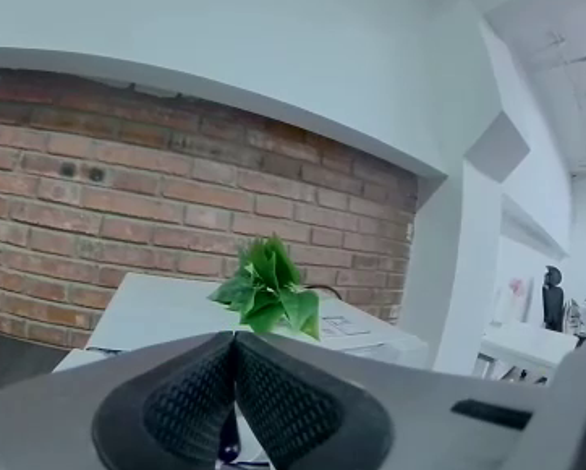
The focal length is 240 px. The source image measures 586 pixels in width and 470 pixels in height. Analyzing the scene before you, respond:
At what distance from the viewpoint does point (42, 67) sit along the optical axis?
27.1cm

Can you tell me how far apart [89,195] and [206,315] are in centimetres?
39.2

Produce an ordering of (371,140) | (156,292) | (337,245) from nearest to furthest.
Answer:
(156,292) < (371,140) < (337,245)

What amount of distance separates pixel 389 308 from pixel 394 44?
2.938 feet

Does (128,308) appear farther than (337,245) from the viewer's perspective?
No

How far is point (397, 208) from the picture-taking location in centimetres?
86.9

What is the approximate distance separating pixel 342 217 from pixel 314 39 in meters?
0.49

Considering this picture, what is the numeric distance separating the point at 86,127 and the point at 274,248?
497 millimetres

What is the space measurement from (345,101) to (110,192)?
1.953 ft

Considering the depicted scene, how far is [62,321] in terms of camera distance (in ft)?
1.25

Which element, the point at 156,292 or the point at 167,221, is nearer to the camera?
the point at 156,292

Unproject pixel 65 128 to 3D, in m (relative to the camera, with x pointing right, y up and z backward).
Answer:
(-0.488, 0.234, -0.357)

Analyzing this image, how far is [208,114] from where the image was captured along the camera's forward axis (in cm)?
51.9

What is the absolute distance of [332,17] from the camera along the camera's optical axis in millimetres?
543

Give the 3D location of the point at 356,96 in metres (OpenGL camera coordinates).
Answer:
(0.177, 0.350, -0.582)

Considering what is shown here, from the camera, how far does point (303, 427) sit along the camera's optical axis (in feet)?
0.23

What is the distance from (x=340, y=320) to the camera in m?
0.37

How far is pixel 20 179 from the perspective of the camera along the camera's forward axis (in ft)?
1.03

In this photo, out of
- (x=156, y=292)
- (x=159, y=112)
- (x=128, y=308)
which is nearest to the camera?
(x=128, y=308)

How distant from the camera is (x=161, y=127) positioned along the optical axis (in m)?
0.47

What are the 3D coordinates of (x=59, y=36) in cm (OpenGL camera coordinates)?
(-42.0, 38.2, -23.7)

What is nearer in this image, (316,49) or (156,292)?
(156,292)

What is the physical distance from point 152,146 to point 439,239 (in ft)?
3.03
